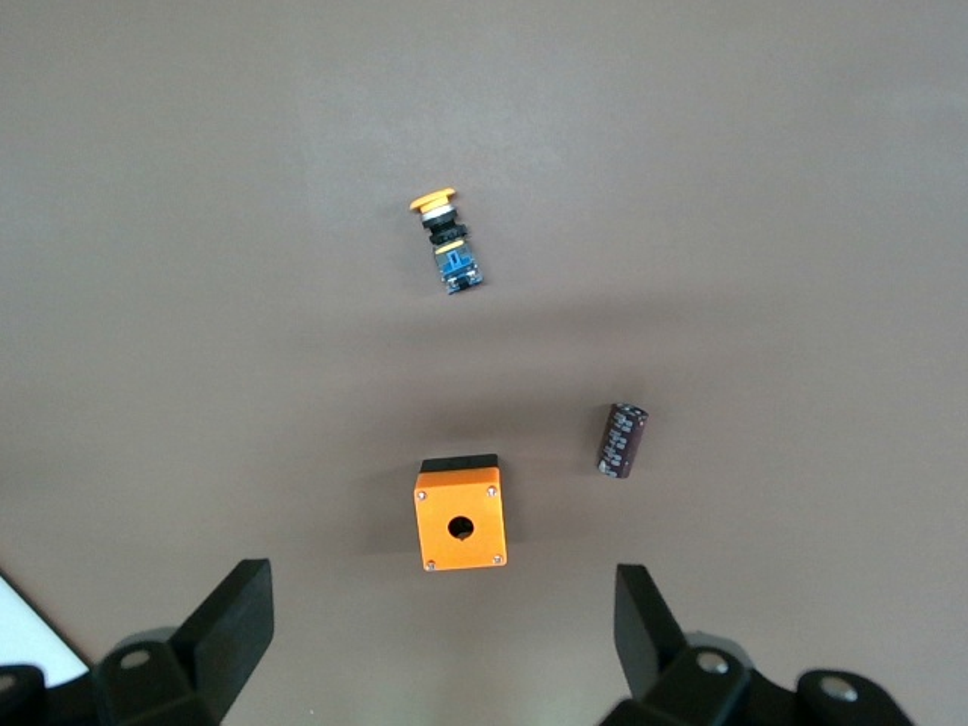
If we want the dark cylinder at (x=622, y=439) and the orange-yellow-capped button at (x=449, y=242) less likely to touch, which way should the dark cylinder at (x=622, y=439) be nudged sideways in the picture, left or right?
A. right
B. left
A. right

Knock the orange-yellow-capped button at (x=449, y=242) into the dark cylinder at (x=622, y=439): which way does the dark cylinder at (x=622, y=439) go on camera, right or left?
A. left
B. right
B. right

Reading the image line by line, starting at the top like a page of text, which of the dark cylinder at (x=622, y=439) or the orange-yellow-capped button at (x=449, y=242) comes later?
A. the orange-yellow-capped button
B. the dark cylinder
B. the dark cylinder

